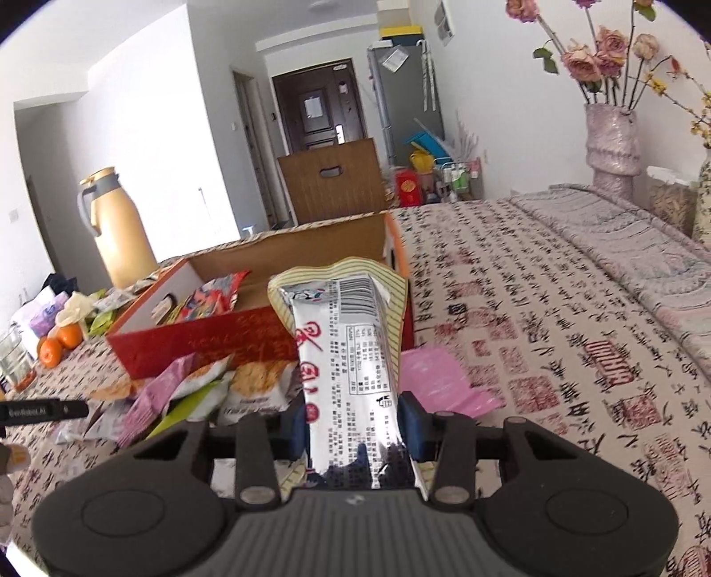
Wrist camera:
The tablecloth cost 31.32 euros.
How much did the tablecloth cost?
31.32 euros

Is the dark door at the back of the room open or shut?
Shut

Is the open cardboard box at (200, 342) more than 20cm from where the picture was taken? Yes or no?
Yes.

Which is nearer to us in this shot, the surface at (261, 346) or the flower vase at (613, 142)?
surface at (261, 346)

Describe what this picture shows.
A black gripper is in front of a snack packet on a patterned tablecloth, with a red box, more packets, fruit, a jug and vases of flowers around it and a door in the background.

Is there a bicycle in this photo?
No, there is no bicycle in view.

